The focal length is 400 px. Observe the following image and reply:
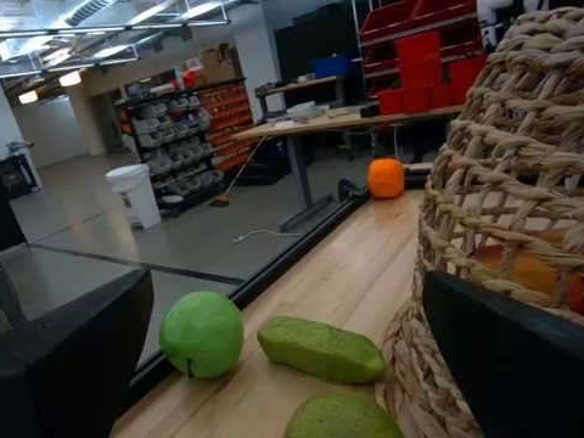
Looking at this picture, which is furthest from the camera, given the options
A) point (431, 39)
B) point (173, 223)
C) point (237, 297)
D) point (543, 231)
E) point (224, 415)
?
point (173, 223)

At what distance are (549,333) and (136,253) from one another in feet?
11.567

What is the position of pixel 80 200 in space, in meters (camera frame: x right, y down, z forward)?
(-2.746, -0.245, 4.901)

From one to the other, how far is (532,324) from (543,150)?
0.156 m

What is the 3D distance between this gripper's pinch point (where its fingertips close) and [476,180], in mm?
178

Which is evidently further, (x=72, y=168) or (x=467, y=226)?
(x=72, y=168)

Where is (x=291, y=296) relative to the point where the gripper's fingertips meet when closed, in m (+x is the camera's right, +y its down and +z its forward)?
(-0.003, 0.077, 0.386)

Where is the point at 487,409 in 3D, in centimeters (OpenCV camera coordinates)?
(4.1, 4.1, 8.6)

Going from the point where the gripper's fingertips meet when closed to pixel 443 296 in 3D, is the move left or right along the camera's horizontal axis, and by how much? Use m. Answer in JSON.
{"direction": "right", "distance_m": 0.036}

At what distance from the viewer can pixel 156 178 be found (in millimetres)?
4127

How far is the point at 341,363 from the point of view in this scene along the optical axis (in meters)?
0.327

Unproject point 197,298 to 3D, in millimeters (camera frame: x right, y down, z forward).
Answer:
(-91, 77, 373)

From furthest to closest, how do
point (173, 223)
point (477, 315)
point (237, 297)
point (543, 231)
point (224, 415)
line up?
1. point (173, 223)
2. point (237, 297)
3. point (224, 415)
4. point (543, 231)
5. point (477, 315)

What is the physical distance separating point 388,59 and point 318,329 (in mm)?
3878

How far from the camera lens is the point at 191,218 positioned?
397.1cm

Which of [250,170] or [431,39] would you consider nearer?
[431,39]

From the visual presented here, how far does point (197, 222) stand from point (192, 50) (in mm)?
3345

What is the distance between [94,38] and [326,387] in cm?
640.2

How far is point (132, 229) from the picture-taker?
3.986 meters

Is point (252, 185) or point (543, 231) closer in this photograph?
point (543, 231)

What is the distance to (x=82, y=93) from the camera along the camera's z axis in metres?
5.455

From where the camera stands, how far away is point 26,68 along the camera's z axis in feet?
16.755

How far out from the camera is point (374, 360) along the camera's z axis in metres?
0.318

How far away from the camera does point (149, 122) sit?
393.1 cm

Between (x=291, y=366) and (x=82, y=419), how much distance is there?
0.320 m

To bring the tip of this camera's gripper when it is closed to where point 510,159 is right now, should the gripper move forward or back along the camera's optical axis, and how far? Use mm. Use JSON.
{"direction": "forward", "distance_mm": 103}

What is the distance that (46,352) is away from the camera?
2.29 inches
